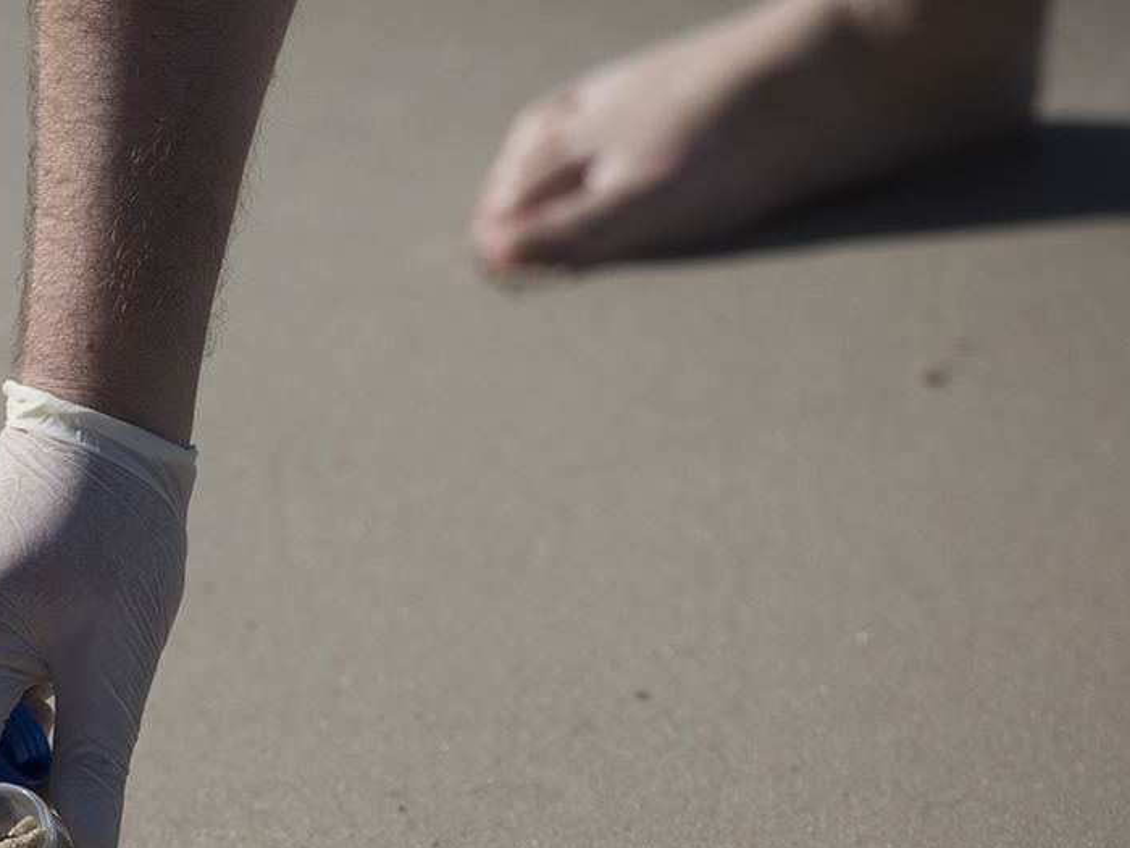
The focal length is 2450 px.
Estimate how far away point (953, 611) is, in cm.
107.7
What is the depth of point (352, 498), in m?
1.178
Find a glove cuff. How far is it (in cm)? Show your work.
Location: (94, 432)
Opposite edges: (4, 398), (196, 469)
Span in the image = sqrt((196 - 4)^2 + (469 - 398)^2) = 205 px
True span: about 7.3 cm
Depth = focal length * true span / span in the image = 2450 * 7.3 / 205 = 87.2 cm
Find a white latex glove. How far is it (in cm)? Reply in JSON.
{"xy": [29, 621], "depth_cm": 85.1}
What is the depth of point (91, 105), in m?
0.872
